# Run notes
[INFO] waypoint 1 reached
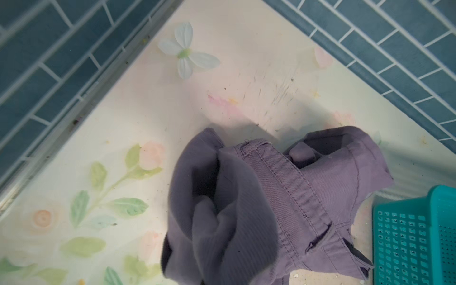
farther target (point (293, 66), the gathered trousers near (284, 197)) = point (293, 66)
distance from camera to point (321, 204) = 22 cm
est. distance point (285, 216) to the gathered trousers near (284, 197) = 2 cm
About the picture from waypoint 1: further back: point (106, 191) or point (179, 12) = point (179, 12)
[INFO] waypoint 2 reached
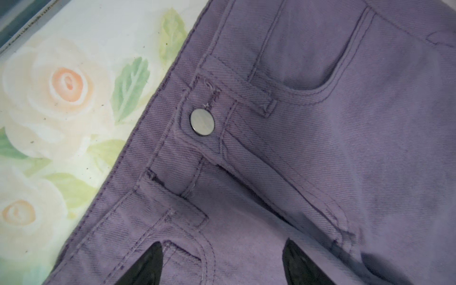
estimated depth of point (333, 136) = 13 cm
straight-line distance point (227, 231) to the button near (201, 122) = 8 cm
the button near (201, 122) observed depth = 12 cm
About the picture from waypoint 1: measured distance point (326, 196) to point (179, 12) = 40 cm
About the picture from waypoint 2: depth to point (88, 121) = 12 cm
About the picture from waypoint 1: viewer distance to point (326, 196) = 23 cm
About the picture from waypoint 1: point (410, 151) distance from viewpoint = 40 cm
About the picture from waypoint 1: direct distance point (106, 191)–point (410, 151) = 67 cm
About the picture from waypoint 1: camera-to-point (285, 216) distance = 22 cm
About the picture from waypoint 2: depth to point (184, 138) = 12 cm
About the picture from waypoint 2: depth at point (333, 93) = 13 cm
